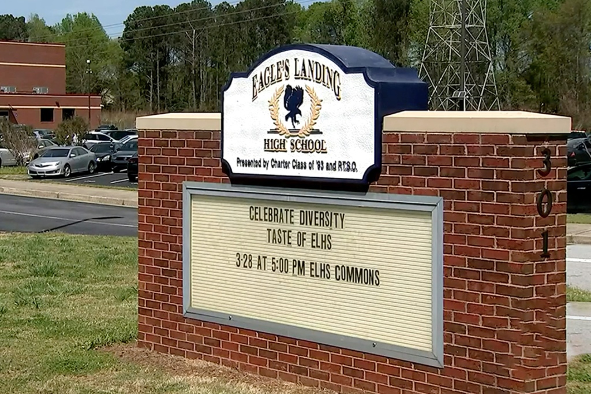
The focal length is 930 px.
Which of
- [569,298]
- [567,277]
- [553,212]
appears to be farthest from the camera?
[567,277]

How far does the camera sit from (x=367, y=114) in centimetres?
656

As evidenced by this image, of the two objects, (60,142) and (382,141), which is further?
(60,142)

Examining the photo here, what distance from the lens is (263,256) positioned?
7434 mm

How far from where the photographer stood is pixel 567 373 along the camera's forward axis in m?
7.07

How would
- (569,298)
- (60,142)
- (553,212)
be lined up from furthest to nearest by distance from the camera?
(60,142)
(569,298)
(553,212)

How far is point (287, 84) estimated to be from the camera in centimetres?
705

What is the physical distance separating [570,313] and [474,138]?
15.6 ft

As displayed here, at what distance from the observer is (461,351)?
621 centimetres

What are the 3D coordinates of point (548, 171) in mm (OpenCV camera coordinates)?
(1618, -164, 5961)

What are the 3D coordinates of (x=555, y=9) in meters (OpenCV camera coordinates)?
(20.03, -14.43, 71.81)

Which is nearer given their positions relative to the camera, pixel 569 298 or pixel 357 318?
pixel 357 318

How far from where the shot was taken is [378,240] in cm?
668

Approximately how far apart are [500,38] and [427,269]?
2798 inches

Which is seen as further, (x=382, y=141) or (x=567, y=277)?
(x=567, y=277)

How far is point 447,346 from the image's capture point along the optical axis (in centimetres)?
629

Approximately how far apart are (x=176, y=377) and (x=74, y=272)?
5384 millimetres

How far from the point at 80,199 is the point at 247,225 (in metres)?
23.0

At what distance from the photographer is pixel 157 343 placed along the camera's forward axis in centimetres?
820

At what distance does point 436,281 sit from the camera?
6316 mm

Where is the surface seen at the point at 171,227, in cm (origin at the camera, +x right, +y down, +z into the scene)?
(-107, 27, 805)

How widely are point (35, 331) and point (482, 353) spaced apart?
15.2 ft

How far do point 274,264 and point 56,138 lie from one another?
147 ft
